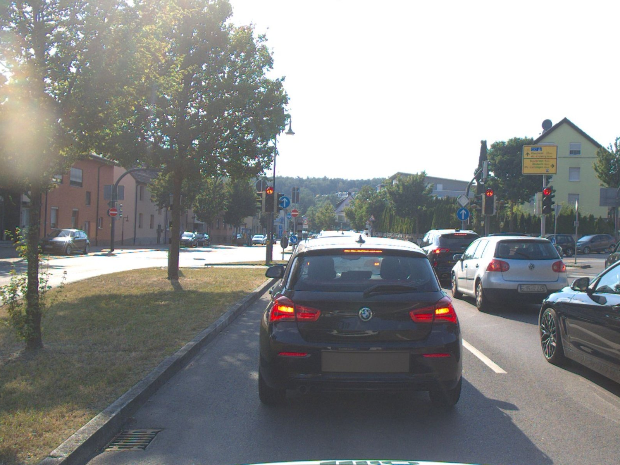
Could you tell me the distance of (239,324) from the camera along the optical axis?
10.4 metres

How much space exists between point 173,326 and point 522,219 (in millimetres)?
51777

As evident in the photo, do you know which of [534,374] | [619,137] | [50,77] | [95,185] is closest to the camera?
[50,77]

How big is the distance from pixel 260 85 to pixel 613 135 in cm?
5236

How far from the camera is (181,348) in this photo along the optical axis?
746cm

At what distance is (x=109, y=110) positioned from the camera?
6511mm

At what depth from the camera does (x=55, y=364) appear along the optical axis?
6475mm

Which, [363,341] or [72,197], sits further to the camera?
[72,197]

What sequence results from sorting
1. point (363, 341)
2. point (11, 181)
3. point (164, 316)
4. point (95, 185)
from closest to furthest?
point (363, 341)
point (164, 316)
point (11, 181)
point (95, 185)

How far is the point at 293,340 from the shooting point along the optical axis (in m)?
4.91

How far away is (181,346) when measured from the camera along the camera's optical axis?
24.8 ft

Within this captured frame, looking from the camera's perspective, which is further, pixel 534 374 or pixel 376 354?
pixel 534 374

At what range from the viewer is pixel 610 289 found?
6427 millimetres

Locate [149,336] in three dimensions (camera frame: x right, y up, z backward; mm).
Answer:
(-2049, -1268, -8089)

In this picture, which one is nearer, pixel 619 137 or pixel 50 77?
pixel 50 77

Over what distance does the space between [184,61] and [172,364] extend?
338 centimetres

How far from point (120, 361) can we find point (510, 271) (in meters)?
7.88

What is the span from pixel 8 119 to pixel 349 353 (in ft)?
14.6

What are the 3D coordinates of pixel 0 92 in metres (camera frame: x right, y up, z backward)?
(-3.04, 1.32, -6.28)

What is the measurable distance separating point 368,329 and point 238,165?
12.6 metres

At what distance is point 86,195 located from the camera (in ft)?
167

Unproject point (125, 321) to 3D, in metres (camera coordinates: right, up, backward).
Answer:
(-2.82, -1.29, -9.69)

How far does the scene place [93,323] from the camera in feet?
30.6
